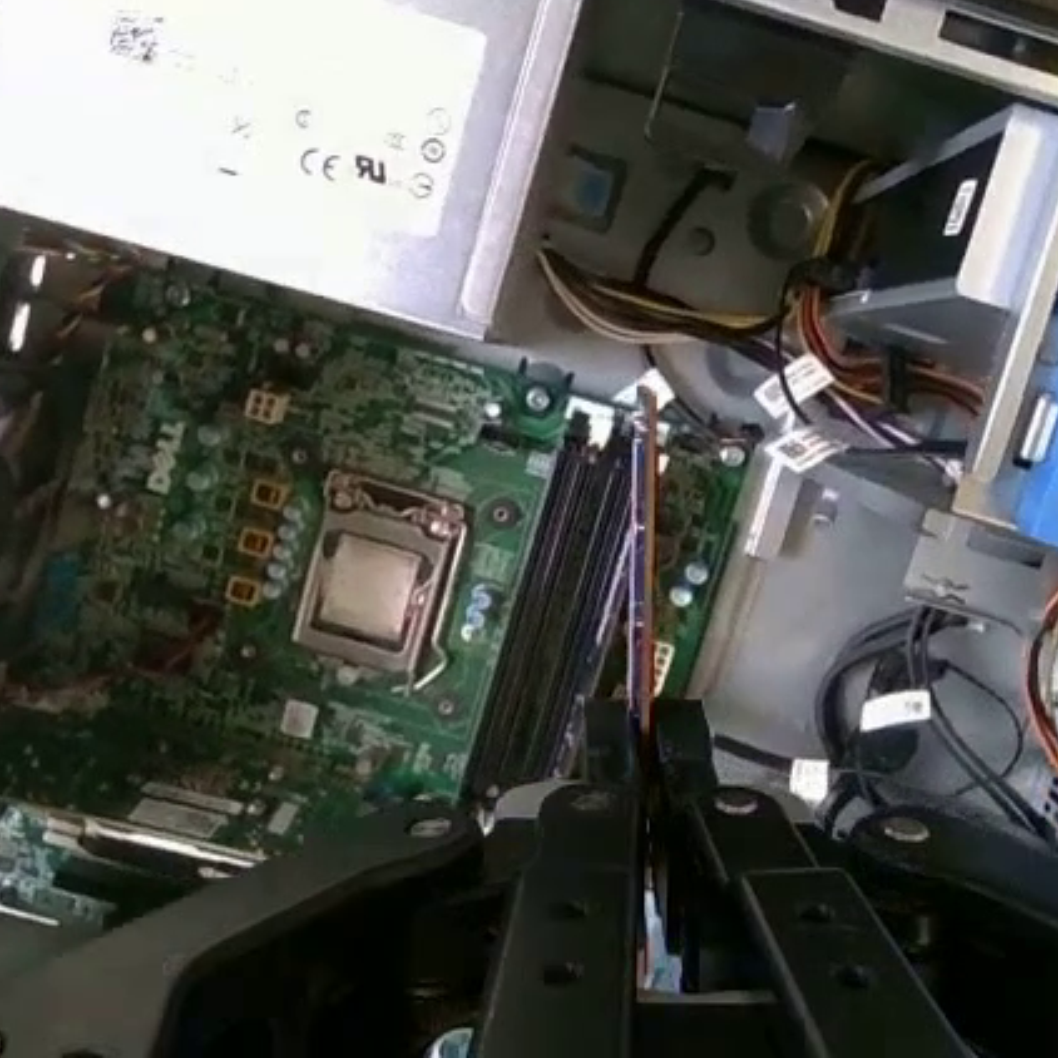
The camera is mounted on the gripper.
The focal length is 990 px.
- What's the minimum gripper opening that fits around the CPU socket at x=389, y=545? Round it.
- About 5 cm.
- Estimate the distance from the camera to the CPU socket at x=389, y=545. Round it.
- About 35 cm.
